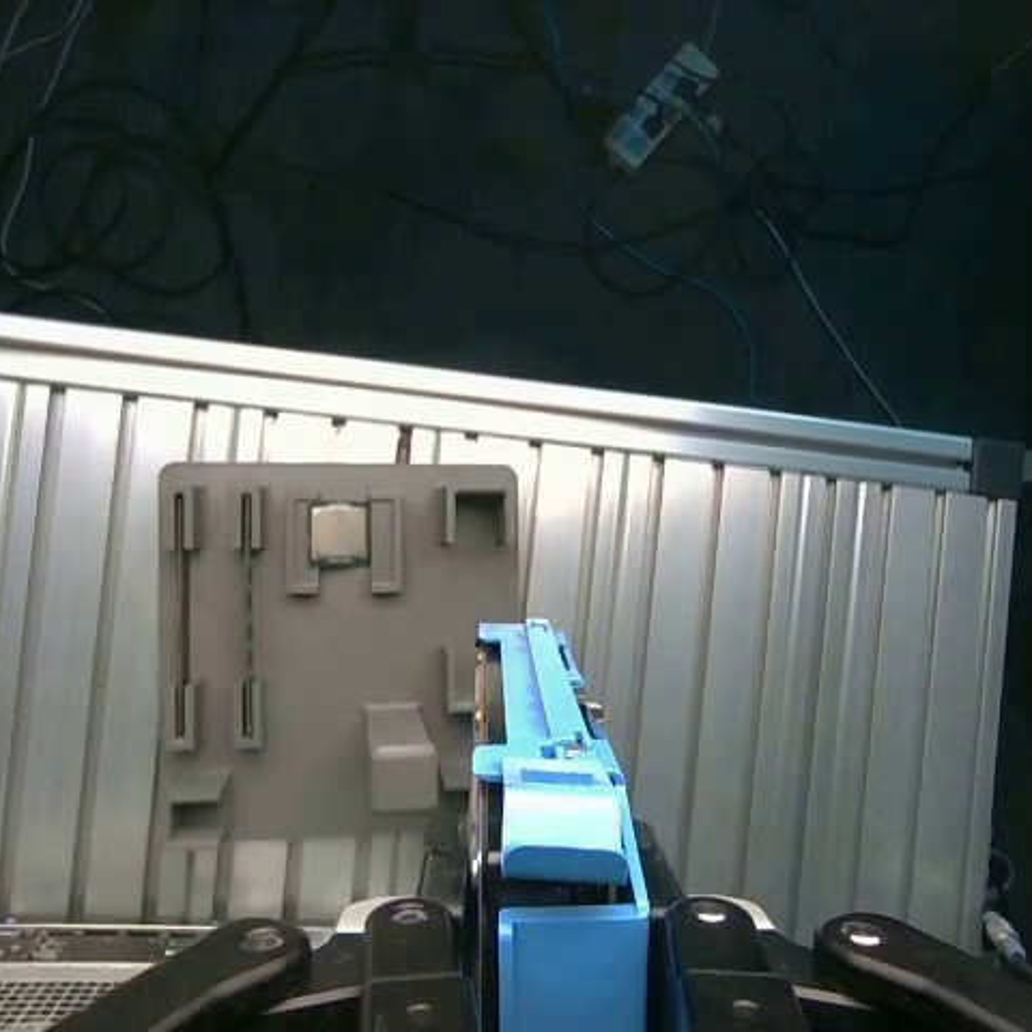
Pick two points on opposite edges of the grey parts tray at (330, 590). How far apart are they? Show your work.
Physical size ≈ 21.6 cm
Edges: (337, 834), (341, 464)
Apparent size = √((341 - 337)² + (834 - 464)²) = 370 px
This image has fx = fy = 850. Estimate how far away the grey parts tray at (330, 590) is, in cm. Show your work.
Distance = focal length × physical size / apparent size = 850 × 21.6 / 370 = 49.6 cm
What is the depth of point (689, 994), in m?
0.092
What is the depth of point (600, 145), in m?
1.363
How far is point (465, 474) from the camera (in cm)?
49.2
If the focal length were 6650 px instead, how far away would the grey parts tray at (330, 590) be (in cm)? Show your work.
Distance = focal length × physical size / apparent size = 6650 × 21.6 / 370 = 388.2 cm
